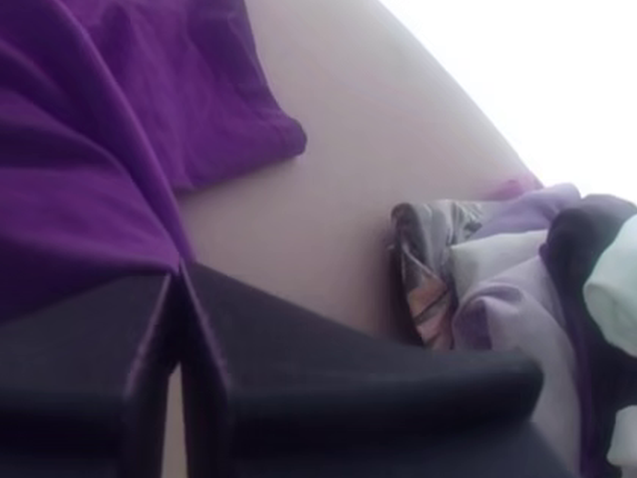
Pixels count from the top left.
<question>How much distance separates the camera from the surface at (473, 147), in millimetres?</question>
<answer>470 millimetres.</answer>
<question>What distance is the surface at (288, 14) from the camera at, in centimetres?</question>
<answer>39.0 centimetres.</answer>
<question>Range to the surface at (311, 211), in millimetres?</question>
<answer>350 millimetres.</answer>
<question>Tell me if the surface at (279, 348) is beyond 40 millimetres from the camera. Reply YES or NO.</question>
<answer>YES.</answer>
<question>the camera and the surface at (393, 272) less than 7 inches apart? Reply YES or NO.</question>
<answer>NO.</answer>
